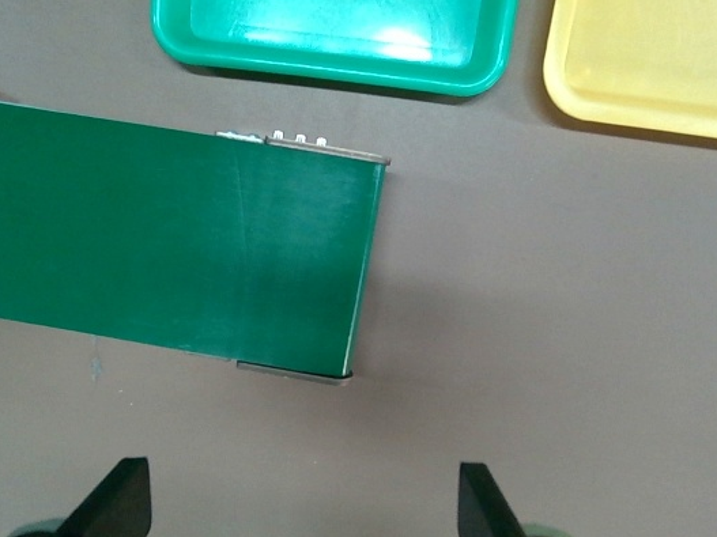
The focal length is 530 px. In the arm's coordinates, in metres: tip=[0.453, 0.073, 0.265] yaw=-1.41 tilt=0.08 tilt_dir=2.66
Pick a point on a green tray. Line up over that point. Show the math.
Green tray: at (411, 22)
Going straight down, the gripper lands at: (339, 317)
Offset right in the image ≈ 0.054 m
Offset up in the image ≈ 0.205 m
Image right, in the arm's axes = (cos(yaw), sin(yaw)) = (cos(-1.41), sin(-1.41)) = (0.160, -0.987)
Image up, in the arm's axes = (-sin(yaw), cos(yaw)) = (0.987, 0.160)
Move = offset right × image right + offset up × image up = 0.054 × (0.160, -0.987) + 0.205 × (0.987, 0.160) = (0.211, -0.020) m
Goal = tip + move = (0.453, 0.073) + (0.211, -0.020) = (0.664, 0.053) m
Distance to move = √(0.211² + (-0.020)²) = 0.212 m
Lined up before the move (within 0.02 m)? 0.212 ≥ 0.02, so no
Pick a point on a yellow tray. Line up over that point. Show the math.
Yellow tray: at (661, 40)
Going straight down, the gripper lands at: (339, 317)
Offset right in the image ≈ 0.233 m
Offset up in the image ≈ 0.189 m
Image right, in the arm's axes = (cos(yaw), sin(yaw)) = (cos(-1.41), sin(-1.41)) = (0.160, -0.987)
Image up, in the arm's axes = (-sin(yaw), cos(yaw)) = (0.987, 0.160)
Move = offset right × image right + offset up × image up = 0.233 × (0.160, -0.987) + 0.189 × (0.987, 0.160) = (0.224, -0.200) m
Goal = tip + move = (0.453, 0.073) + (0.224, -0.200) = (0.677, -0.127) m
Distance to move = √(0.224² + (-0.200)²) = 0.300 m
Lined up before the move (within 0.02 m)? 0.300 ≥ 0.02, so no
